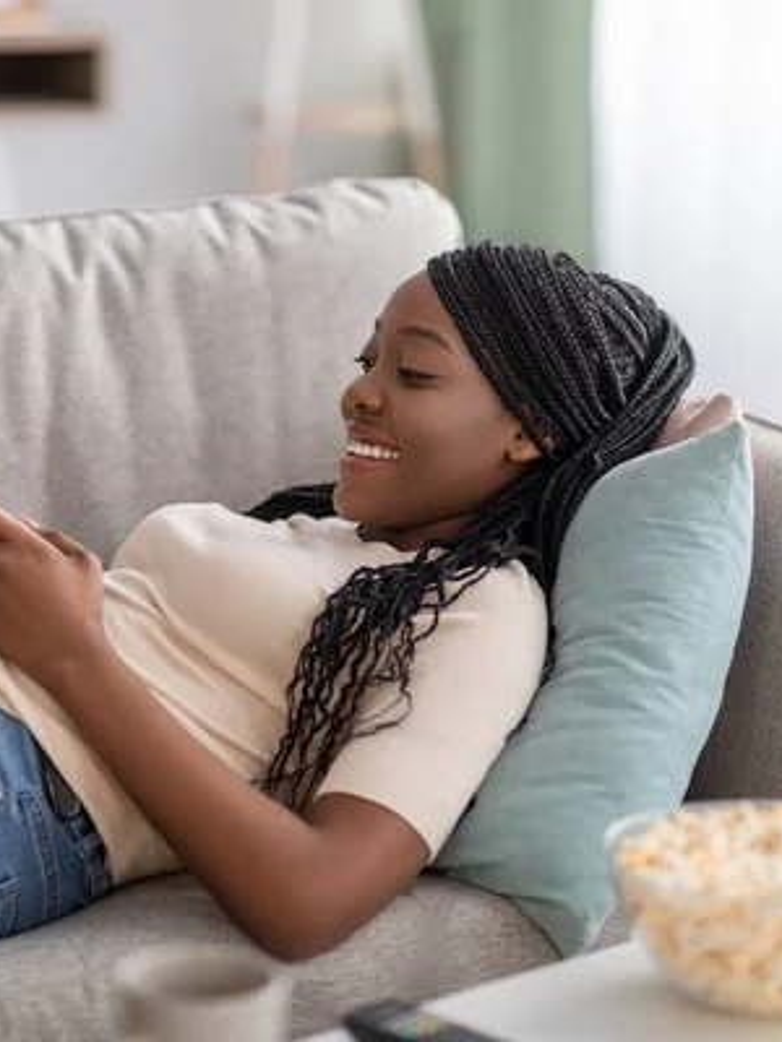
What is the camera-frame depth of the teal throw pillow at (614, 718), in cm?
246.9
